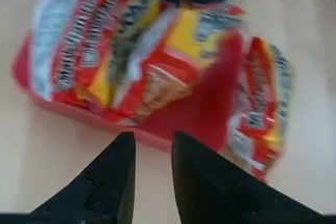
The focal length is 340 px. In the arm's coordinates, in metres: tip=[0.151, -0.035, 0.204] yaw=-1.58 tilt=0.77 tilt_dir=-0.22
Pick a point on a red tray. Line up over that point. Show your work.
Red tray: at (200, 107)
Spot straight below the gripper: (85, 196)
Offset right in the picture ≈ 0.108 m
Offset up in the picture ≈ 0.084 m
Picture right, in the arm's axes = (cos(yaw), sin(yaw)) = (cos(-1.58), sin(-1.58)) = (-0.009, -1.000)
Picture up, in the arm's axes = (-sin(yaw), cos(yaw)) = (1.000, -0.009)
Move = offset right × picture right + offset up × picture up = 0.108 × (-0.009, -1.000) + 0.084 × (1.000, -0.009) = (0.083, -0.109) m
New position = tip + move = (0.151, -0.035) + (0.083, -0.109) = (0.234, -0.144) m
Distance to move = √(0.083² + (-0.109)²) = 0.137 m
Already lined up (within 0.02 m)? 0.137 ≥ 0.02, so no
